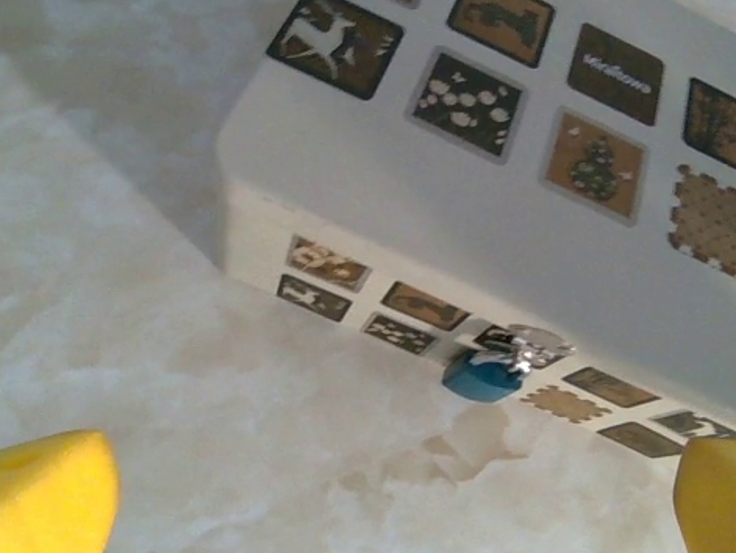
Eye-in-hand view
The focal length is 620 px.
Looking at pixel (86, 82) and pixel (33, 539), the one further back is pixel (86, 82).
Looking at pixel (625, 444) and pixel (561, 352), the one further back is pixel (625, 444).
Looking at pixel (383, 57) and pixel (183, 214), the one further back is pixel (183, 214).
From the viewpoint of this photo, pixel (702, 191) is 22.3 centimeters away.
